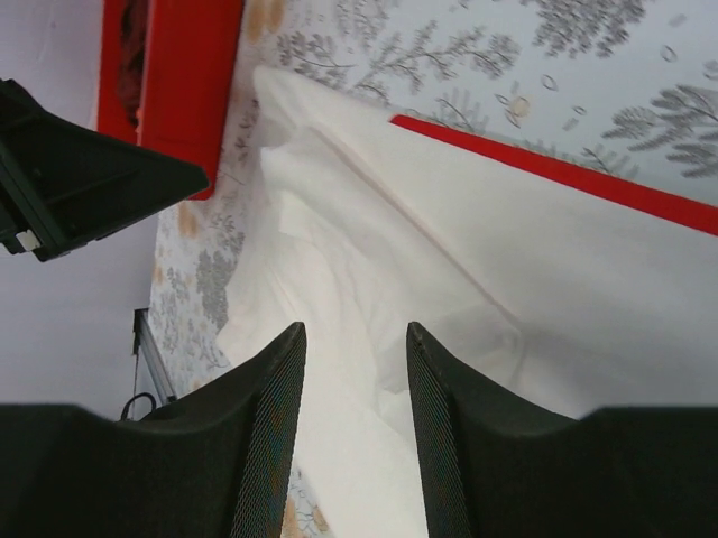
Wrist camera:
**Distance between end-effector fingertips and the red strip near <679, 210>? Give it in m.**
0.106 m

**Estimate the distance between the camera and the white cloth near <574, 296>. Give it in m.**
0.153 m

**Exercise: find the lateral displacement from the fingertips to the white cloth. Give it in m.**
0.077 m right

